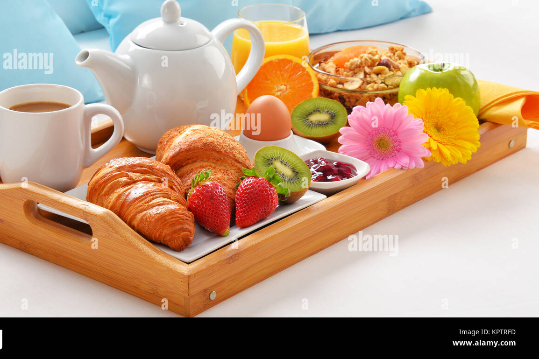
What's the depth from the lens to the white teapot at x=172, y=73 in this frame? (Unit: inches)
The camera is 39.9 inches from the white teapot at x=172, y=73.
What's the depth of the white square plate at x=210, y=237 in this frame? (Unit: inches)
The camera is 34.0 inches from the white square plate at x=210, y=237.
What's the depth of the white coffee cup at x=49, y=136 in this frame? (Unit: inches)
The camera is 35.9 inches from the white coffee cup at x=49, y=136.
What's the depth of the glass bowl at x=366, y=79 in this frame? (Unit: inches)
The camera is 44.4 inches from the glass bowl at x=366, y=79.
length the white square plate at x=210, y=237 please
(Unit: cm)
25.0 centimeters end to end.
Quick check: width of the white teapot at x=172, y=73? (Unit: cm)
I'd put it at 17.0 centimeters.
